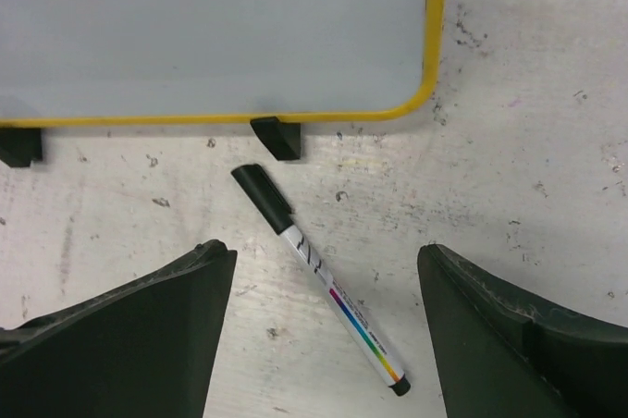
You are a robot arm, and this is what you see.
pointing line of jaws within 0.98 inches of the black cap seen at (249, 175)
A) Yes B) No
B)
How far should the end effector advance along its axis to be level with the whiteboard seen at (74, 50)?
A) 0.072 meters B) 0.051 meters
A)
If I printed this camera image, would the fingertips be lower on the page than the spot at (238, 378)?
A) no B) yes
A)
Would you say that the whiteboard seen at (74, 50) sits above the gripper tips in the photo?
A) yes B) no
A)
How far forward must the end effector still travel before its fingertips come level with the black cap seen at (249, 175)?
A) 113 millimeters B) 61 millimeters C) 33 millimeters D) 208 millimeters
B)
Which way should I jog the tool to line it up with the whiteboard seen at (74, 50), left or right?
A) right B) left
B)
